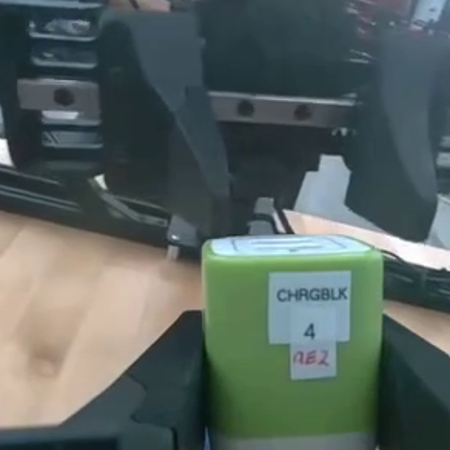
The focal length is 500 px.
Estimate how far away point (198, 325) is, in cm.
9.7
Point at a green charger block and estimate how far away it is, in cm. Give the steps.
Location: (290, 285)
Endpoints: (207, 352), (379, 352)
Apparent size = 379 − 207 = 172 px
Physical size ≈ 3.1 cm
Depth = focal length × physical size ÷ apparent size = 500 × 3.1 ÷ 172 = 9.0 cm
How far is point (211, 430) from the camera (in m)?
0.091
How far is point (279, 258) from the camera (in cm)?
8.6
